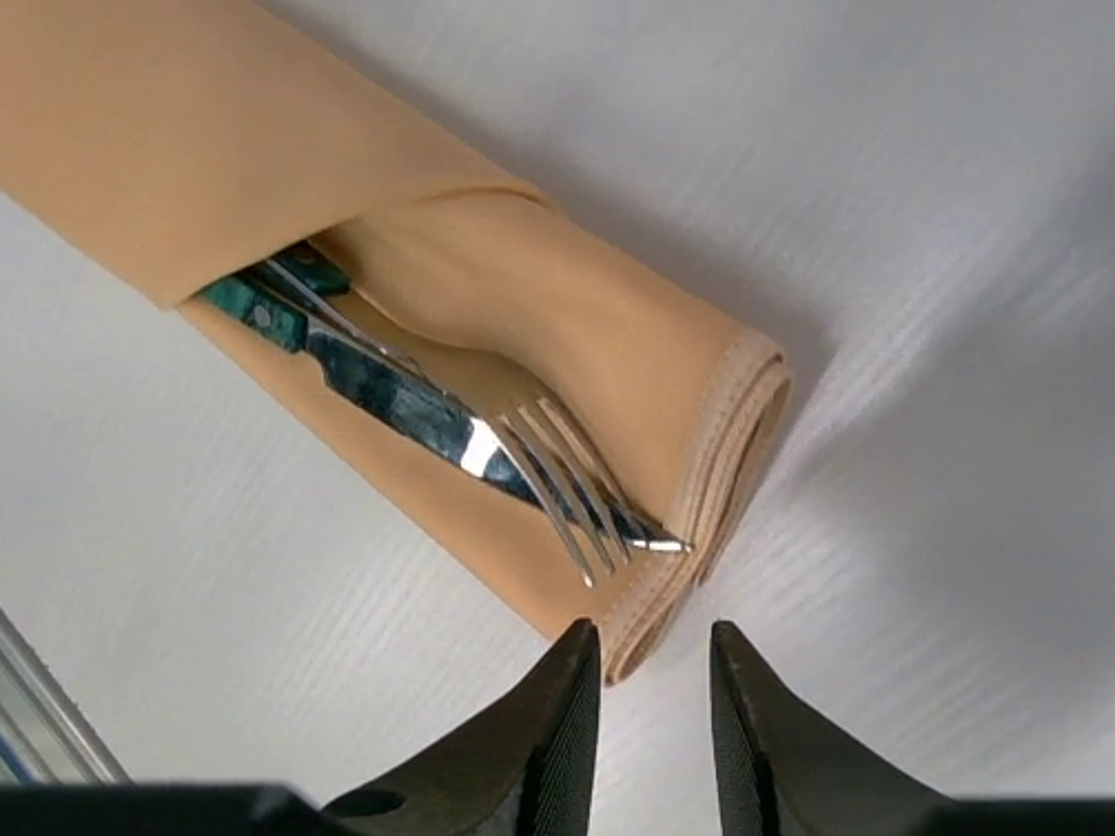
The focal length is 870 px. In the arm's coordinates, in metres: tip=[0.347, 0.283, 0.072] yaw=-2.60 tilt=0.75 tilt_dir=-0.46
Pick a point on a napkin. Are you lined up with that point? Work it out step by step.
Napkin: at (187, 138)
Going straight down, the gripper lands at: (763, 555)
Error right in the picture ≈ -0.149 m
Error up in the picture ≈ 0.096 m
Picture right, in the arm's axes = (cos(yaw), sin(yaw)) = (cos(-2.60), sin(-2.60)) = (-0.857, -0.516)
Picture up, in the arm's axes = (-sin(yaw), cos(yaw)) = (0.516, -0.857)
Move = error right · picture right + error up · picture up = -0.149 · (-0.857, -0.516) + 0.096 · (0.516, -0.857) = (0.177, -0.005) m
Target = tip + move = (0.347, 0.283) + (0.177, -0.005) = (0.524, 0.278) m
Length of the move = √(0.177² + (-0.005)²) = 0.177 m
Lined up (within 0.02 m)? 0.177 ≥ 0.02, so no
